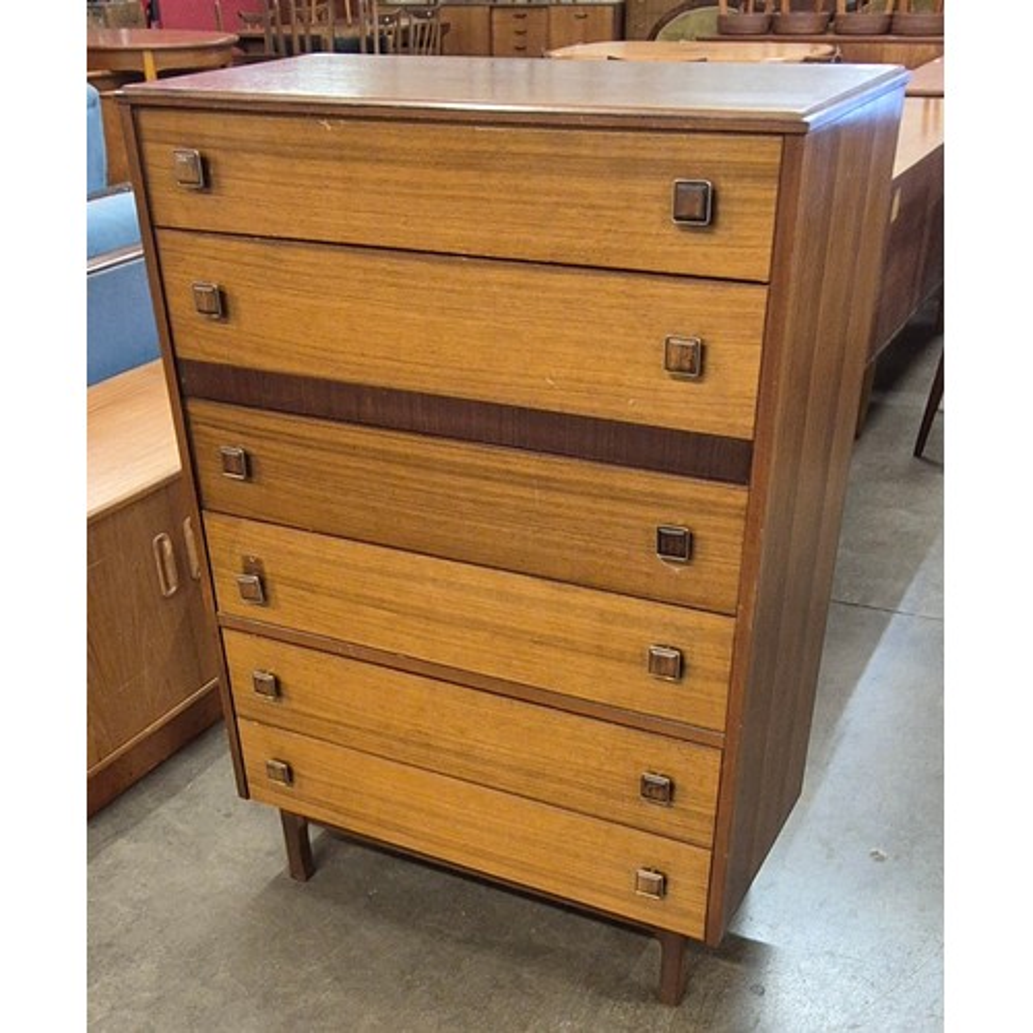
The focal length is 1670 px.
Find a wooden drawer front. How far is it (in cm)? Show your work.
Location: (472, 191)
Edge pixels: (143, 166), (769, 209)
Span in the image = sqrt((769 - 143)**2 + (209 - 166)**2) = 627 px
Actual span ~ 66.6 cm
Depth = focal length * actual span / span in the image = 1670 * 66.6 / 627 = 177.4 cm
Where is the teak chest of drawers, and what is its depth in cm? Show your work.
Location: (517, 445)
Edge pixels: (467, 65), (666, 998)
Span in the image = sqrt((666 - 467)**2 + (998 - 65)**2) = 954 px
Actual span ~ 109.4 cm
Depth = focal length * actual span / span in the image = 1670 * 109.4 / 954 = 191.5 cm
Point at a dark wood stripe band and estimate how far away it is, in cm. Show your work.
Location: (474, 422)
Edge pixels: (180, 377), (750, 459)
Span in the image = sqrt((750 - 180)**2 + (459 - 377)**2) = 576 px
Actual span ~ 65.2 cm
Depth = focal length * actual span / span in the image = 1670 * 65.2 / 576 = 189.0 cm
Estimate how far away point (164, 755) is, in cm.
273.5
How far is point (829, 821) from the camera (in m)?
2.571
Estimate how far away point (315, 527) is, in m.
2.063
